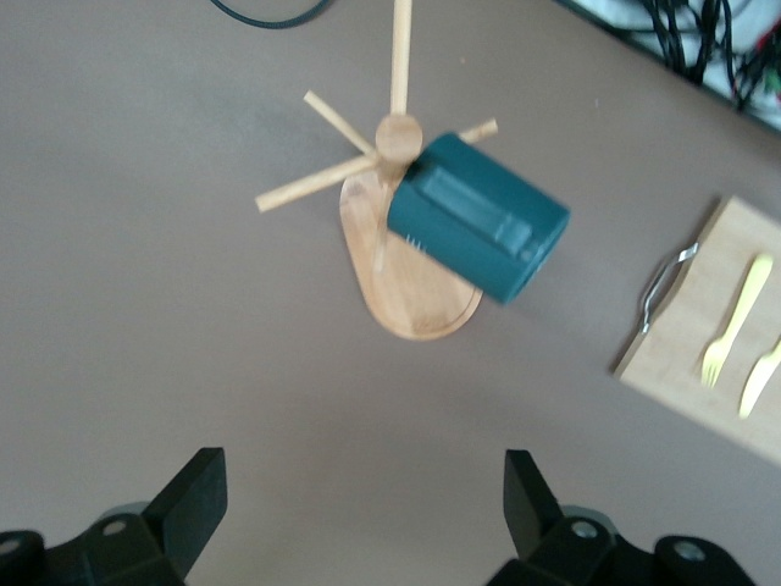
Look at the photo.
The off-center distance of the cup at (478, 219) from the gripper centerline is 6 cm to the right.
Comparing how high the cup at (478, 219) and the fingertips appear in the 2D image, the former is higher.
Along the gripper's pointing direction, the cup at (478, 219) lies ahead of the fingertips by 11 cm.
